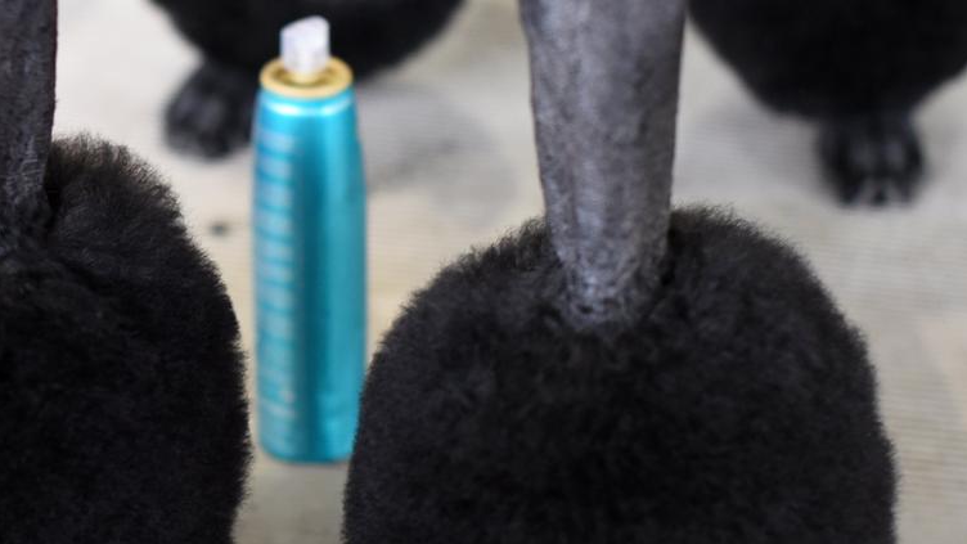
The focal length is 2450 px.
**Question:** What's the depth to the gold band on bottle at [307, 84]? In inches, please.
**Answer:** 42.6

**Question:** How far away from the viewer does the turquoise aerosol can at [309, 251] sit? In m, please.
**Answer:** 1.104

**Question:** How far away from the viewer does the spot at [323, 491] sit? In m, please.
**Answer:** 1.145

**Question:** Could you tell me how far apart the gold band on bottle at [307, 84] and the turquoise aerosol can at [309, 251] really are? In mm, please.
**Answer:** 75

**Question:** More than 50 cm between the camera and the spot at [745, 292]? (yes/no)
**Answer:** yes

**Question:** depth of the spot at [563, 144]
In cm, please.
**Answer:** 78.0

